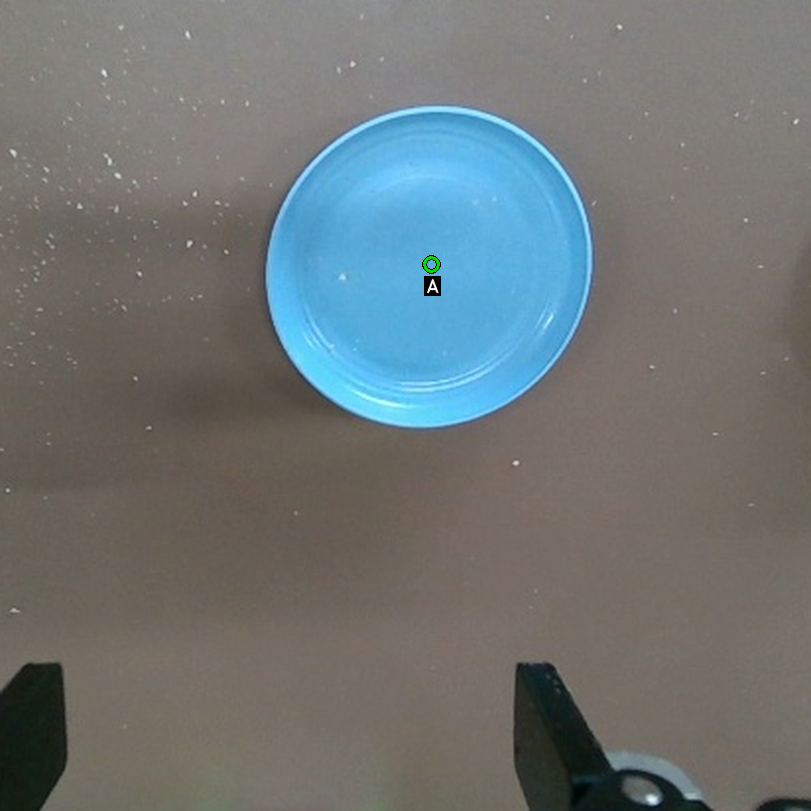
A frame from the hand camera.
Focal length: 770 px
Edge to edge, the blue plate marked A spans 20.1 centimeters.
